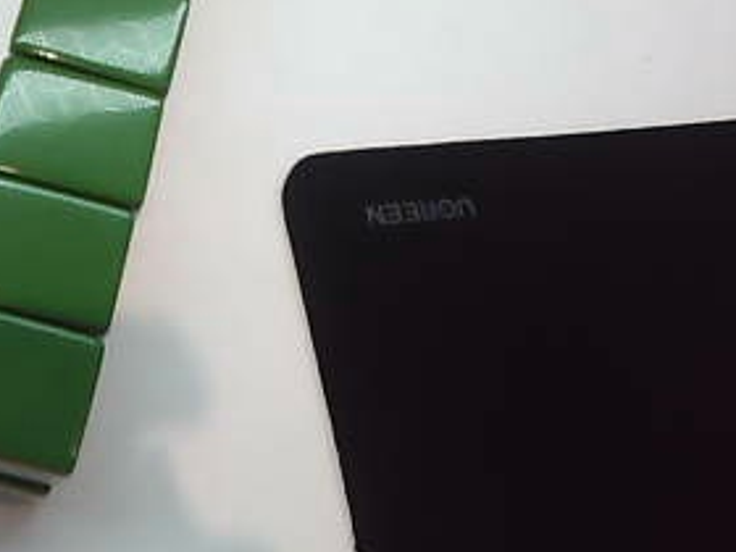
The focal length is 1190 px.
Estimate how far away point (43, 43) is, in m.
0.311
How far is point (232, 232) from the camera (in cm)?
35.1
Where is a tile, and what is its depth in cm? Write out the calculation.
Position in the image: (35, 251)
Edge pixels: (19, 311), (51, 189)
Size in pixels = √((51 - 19)² + (311 - 189)²) = 126 px
Real size ≈ 3.1 cm
Distance from the camera = focal length × real size / size in pixels = 1190 × 3.1 / 126 = 29.3 cm
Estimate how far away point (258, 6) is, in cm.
38.5
